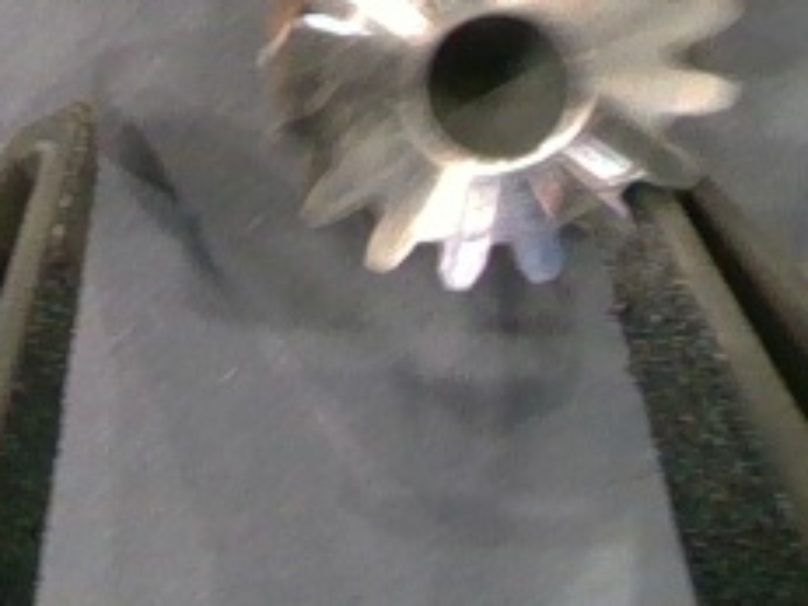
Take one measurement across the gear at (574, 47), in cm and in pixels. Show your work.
True size ≈ 4.5 cm
Edge pixels: (294, 129), (734, 1)
Size in the image = √((734 - 294)² + (129 - 1)²) = 458 px
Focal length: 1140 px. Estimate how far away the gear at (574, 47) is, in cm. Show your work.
Distance from the camera = focal length × true size / size in the image = 1140 × 4.5 / 458 = 11.2 cm
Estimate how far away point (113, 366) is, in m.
0.15
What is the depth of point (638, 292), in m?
0.11
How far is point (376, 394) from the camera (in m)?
0.15
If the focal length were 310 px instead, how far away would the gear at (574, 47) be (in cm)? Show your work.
Distance from the camera = focal length × true size / size in the image = 310 × 4.5 / 458 = 3.0 cm
